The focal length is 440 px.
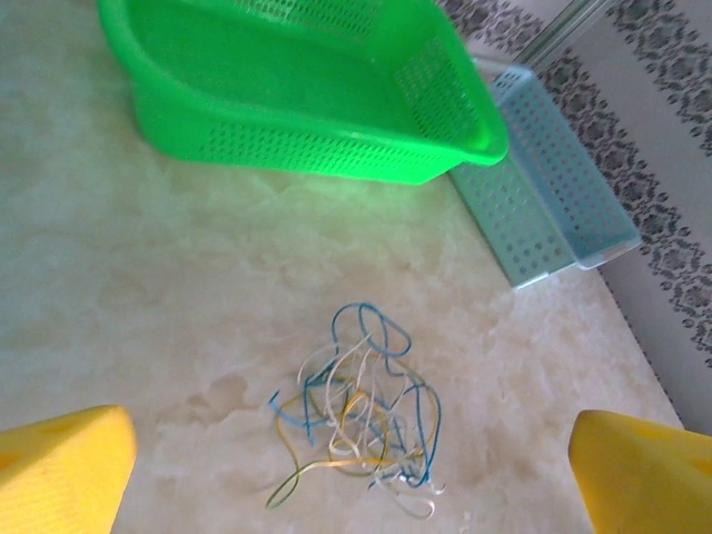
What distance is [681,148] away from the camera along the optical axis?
62.3cm

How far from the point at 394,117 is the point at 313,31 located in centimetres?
13.4

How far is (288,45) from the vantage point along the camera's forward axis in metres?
0.48

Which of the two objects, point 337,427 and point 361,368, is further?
point 361,368

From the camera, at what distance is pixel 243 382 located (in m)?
0.29

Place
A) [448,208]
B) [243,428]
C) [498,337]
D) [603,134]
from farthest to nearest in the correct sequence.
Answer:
[603,134] > [448,208] > [498,337] > [243,428]

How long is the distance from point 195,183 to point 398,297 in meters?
0.20

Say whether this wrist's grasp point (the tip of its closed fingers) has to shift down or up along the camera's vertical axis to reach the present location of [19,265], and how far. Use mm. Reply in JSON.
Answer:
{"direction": "up", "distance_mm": 37}

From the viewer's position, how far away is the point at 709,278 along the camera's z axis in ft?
1.99

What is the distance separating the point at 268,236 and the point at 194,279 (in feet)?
0.25

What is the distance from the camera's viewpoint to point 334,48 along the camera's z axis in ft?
1.71

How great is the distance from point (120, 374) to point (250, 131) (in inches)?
7.09

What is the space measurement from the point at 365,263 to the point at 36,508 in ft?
1.12

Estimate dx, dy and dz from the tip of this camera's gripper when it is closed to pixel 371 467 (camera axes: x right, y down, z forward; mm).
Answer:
(15, 107, 218)

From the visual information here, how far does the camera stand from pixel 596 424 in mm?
86

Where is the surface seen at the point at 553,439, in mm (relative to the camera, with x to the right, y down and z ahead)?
(201, 166, 427)

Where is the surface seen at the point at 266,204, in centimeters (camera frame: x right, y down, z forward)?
(-7.0, -5.6, 37.1)

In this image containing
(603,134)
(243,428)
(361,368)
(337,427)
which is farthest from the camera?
(603,134)

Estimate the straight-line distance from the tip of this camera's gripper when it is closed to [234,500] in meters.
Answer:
0.20

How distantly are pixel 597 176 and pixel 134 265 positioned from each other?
0.58m

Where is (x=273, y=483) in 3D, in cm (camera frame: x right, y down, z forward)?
(-4.7, 13.3, 27.3)

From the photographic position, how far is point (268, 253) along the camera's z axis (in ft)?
1.15

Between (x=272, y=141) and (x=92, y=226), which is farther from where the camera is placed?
(x=272, y=141)

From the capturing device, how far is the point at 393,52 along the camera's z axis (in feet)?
1.78

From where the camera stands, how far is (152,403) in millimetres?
258

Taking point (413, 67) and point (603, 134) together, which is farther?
point (603, 134)

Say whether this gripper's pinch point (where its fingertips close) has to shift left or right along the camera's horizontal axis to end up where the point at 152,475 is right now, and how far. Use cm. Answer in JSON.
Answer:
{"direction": "left", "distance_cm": 11.0}
